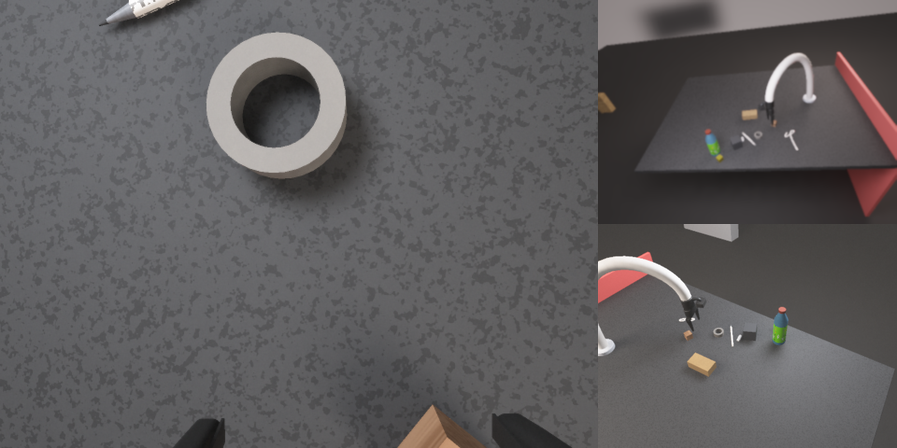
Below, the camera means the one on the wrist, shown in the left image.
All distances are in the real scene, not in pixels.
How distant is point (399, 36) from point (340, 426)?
I'd say 15.0 centimetres.
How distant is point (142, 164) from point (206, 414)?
I'd say 10.2 centimetres.
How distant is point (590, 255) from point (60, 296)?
I'd say 20.4 centimetres.
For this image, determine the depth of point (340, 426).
I'd estimate 19.0 centimetres.
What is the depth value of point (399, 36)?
Depth: 19.1 centimetres.
